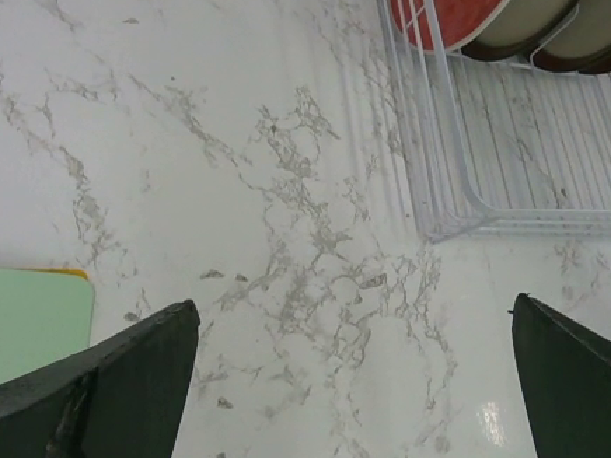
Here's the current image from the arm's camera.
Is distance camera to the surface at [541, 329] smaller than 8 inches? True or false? true
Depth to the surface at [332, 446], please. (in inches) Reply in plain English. Looks like 15.1 inches.
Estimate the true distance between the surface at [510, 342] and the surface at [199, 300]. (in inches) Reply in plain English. I get 10.2 inches.
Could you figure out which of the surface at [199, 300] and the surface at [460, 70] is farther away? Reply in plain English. My answer is the surface at [460, 70].
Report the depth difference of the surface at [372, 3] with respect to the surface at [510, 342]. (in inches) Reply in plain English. 4.2 inches farther.
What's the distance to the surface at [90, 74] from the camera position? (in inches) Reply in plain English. Approximately 17.5 inches.
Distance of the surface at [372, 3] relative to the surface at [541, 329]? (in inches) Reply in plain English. I get 20.0 inches.
